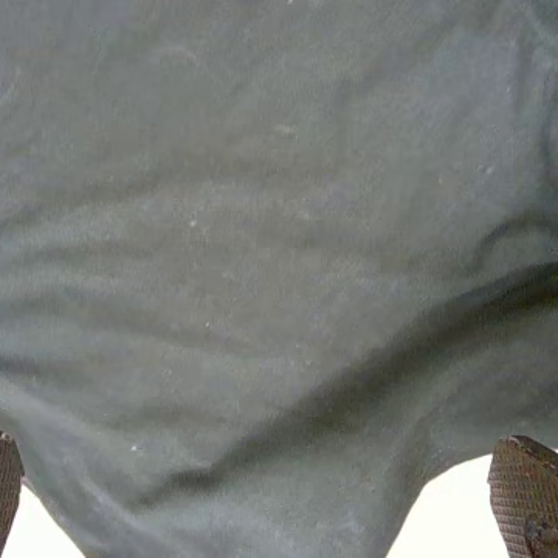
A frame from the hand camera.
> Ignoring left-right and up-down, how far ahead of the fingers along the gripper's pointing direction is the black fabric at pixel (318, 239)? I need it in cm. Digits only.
19.7
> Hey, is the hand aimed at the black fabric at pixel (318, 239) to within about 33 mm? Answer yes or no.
no
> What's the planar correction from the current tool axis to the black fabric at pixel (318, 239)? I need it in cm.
3.5 right, then 2.8 down
